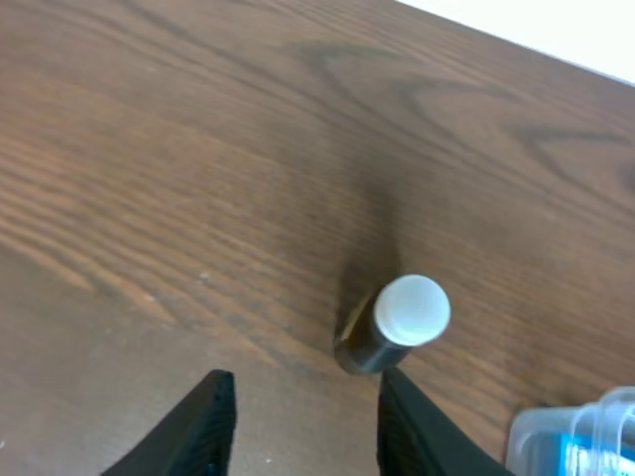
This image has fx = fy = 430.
distance camera to point (173, 258): 295 mm
true distance point (586, 183) to point (113, 230): 374 mm
closer to camera (point (586, 183) vs point (168, 329)): point (168, 329)
camera depth of point (286, 72): 363 mm
Euclidean distance point (41, 165) to point (286, 72): 206 mm
point (41, 165) depth from viewpoint: 306 mm
true distance point (173, 258) to point (451, 388): 208 mm
point (113, 230) depth: 297 mm
